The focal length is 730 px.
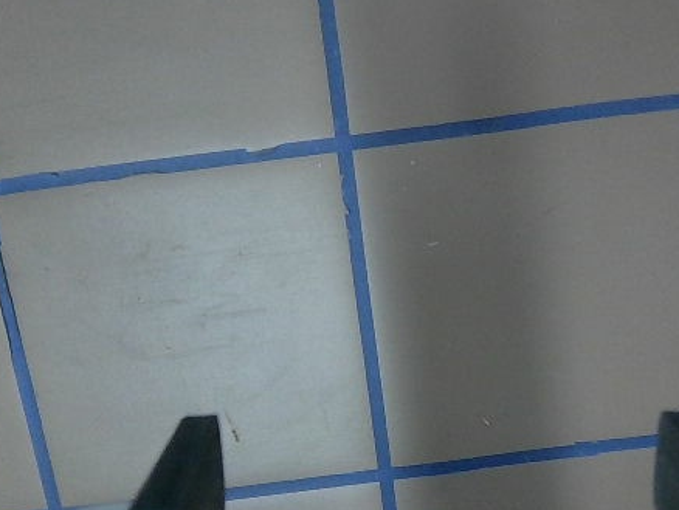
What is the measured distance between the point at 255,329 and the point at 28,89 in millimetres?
212

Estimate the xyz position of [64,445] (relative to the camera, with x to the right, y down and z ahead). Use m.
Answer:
(-0.194, 0.135, 0.527)

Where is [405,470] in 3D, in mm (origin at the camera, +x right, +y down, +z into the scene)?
(47, 155, 521)

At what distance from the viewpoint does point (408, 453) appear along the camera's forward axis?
51.8cm

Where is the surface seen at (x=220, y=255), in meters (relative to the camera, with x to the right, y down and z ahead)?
(-0.079, 0.000, 0.492)

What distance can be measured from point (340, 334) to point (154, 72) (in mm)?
210

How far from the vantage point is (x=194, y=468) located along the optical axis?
12.6 cm

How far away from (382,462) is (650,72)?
1.058ft

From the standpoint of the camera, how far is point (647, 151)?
46.4cm

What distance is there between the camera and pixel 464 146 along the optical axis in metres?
0.469

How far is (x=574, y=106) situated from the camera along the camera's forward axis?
46.0cm

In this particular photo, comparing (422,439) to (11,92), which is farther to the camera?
(422,439)

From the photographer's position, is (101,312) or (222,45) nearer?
(222,45)

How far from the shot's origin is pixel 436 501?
52.5 centimetres

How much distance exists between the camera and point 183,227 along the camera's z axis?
1.604 feet

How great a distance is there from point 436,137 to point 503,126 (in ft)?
0.144

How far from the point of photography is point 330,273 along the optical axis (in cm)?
49.1

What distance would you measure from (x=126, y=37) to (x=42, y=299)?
184 mm

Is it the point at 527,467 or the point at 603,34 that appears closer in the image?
the point at 603,34

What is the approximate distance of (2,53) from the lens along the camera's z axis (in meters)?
0.469

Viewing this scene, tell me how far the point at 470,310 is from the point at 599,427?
128mm
